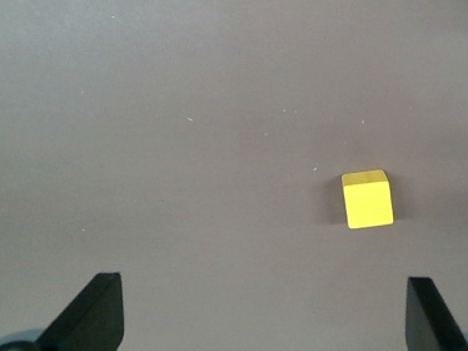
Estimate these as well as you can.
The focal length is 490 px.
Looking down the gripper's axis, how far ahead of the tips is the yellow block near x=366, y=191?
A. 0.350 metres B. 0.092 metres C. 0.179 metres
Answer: A
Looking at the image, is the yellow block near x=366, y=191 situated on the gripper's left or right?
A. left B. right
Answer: B
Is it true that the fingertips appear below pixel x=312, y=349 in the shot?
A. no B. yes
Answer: A
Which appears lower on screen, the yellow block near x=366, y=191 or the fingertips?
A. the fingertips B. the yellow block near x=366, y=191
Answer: A
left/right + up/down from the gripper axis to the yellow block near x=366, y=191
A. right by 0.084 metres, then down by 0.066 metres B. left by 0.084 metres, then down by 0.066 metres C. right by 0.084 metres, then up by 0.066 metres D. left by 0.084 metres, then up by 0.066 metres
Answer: A
